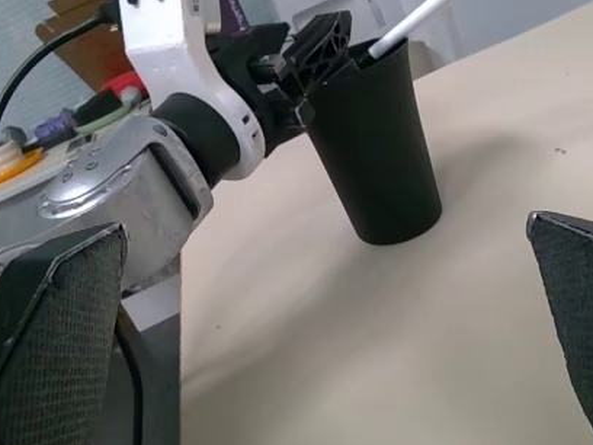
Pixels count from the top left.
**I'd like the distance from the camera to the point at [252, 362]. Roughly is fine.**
Close to 13in.

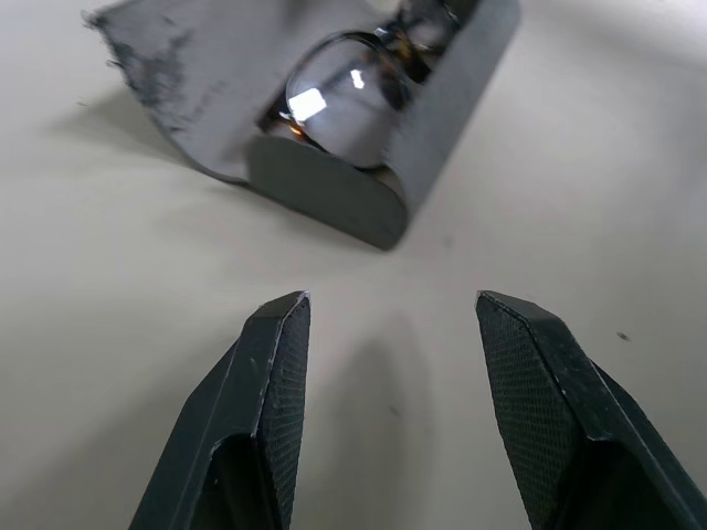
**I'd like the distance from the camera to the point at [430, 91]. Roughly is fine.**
Close to 6in.

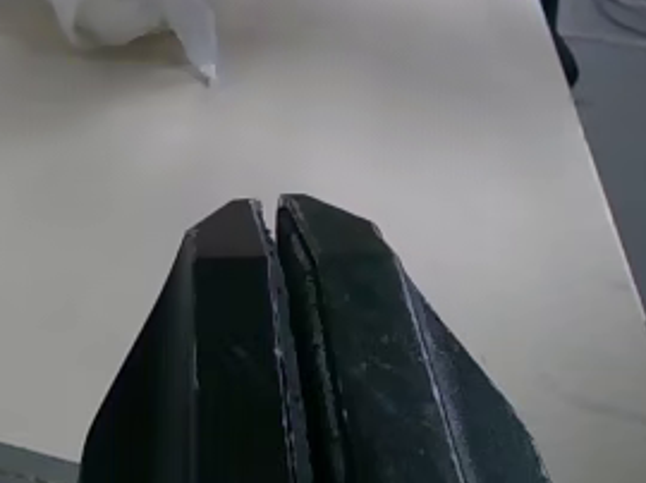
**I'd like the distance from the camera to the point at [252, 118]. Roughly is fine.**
Close to 11in.

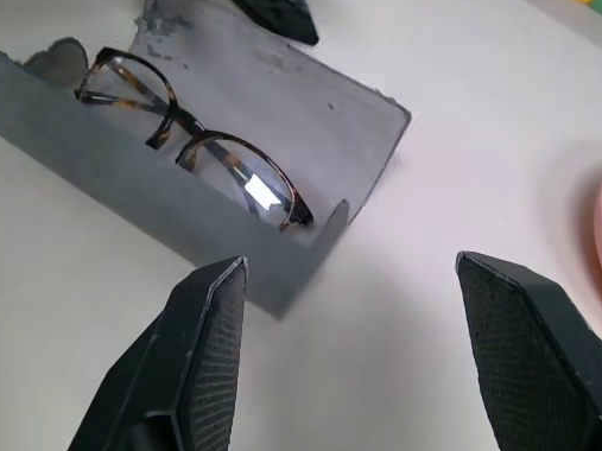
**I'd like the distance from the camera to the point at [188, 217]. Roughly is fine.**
Close to 7in.

